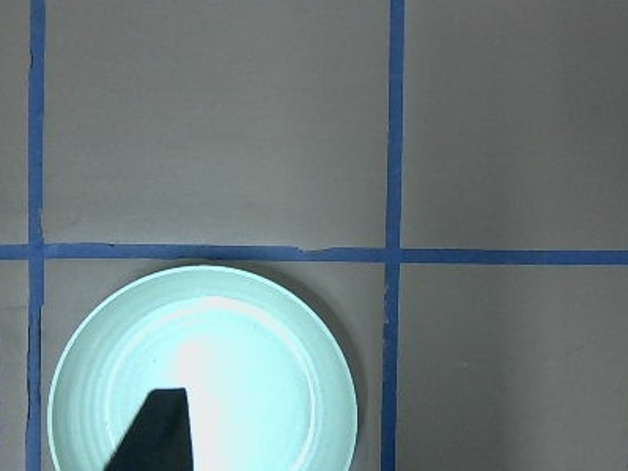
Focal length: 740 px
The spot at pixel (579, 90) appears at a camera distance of 488 millimeters.
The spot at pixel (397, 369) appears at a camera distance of 497 millimeters.
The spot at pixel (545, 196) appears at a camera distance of 490 millimeters.
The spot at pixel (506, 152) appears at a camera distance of 491 millimeters.
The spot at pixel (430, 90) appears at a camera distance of 492 millimeters.
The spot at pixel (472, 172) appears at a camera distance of 492 millimeters.
